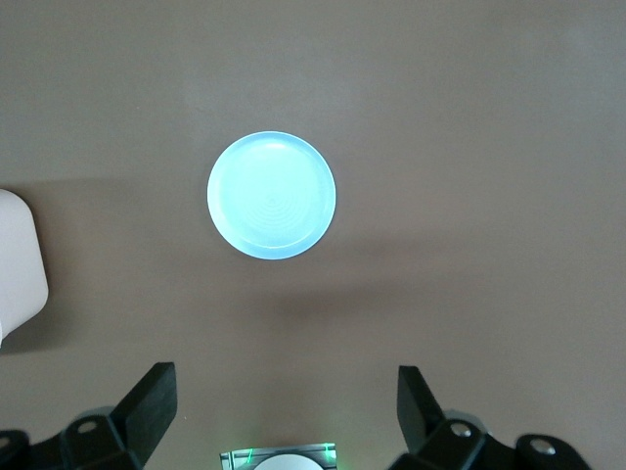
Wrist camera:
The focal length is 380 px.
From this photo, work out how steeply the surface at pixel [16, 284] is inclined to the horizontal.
77 degrees
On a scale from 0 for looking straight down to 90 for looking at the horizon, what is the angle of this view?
11 degrees
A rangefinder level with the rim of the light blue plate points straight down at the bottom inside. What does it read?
0.010 meters
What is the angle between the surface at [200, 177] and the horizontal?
0 degrees
